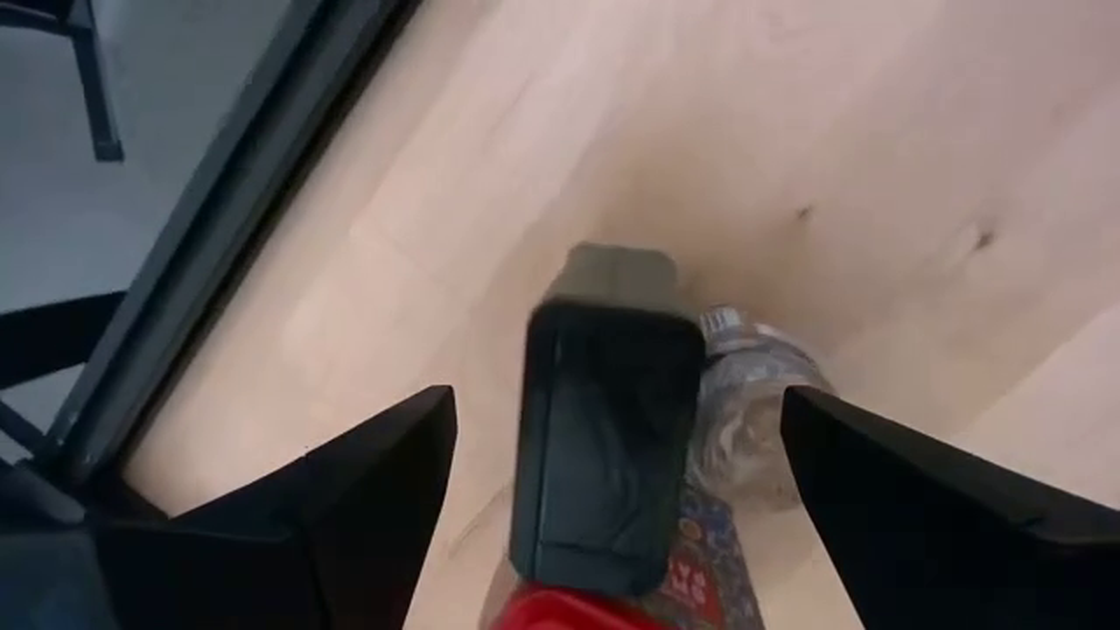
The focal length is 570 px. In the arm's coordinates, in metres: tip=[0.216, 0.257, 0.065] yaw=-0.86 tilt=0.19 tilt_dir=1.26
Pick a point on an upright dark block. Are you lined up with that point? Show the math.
Upright dark block: pixel (604, 438)
Spot straight below the gripper: (617, 419)
Error right in the image ≈ -0.002 m
Error up in the image ≈ 0.001 m
Image right, in the arm's axes = (cos(yaw), sin(yaw)) = (cos(-0.86), sin(-0.86)) = (0.652, -0.758)
Image up, in the arm's axes = (-sin(yaw), cos(yaw)) = (0.758, 0.652)
Move = error right · image right + error up · image up = -0.002 · (0.652, -0.758) + 0.001 · (0.758, 0.652) = (-0.001, 0.002) m
Target = tip + move = (0.216, 0.257) + (-0.001, 0.002) = (0.215, 0.259) m
Distance to move = √((-0.001)² + 0.002²) = 0.002 m
Lined up (within 0.02 m)? 0.002 < 0.02, so yes
